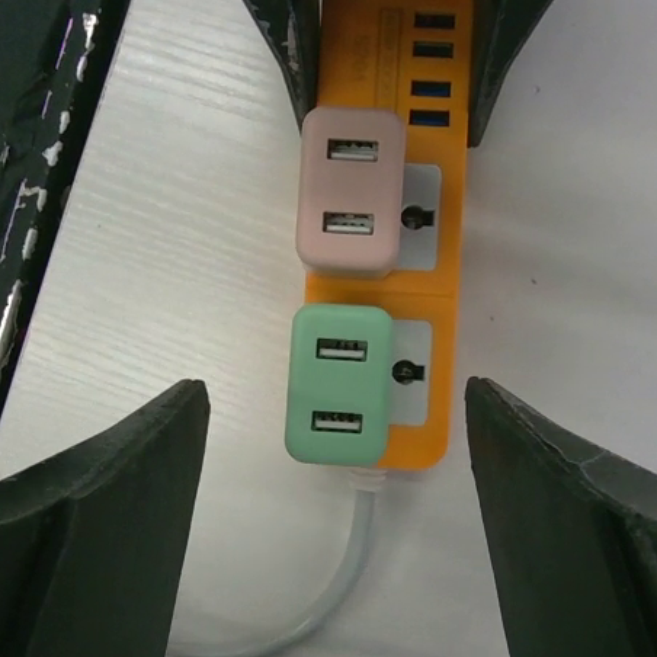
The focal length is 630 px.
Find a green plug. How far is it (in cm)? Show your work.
Position in the image: (336, 433)
Edge pixels: (335, 463), (344, 305)
Size in pixels = sqrt((344 - 335)^2 + (463 - 305)^2) = 158 px
Real size: about 4.0 cm
Distance = focal length * real size / size in pixels = 630 * 4.0 / 158 = 15.9 cm
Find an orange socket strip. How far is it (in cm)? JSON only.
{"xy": [396, 15], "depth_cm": 19.9}
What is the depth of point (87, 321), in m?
0.231
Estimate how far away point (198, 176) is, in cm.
23.0
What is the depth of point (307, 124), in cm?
15.5
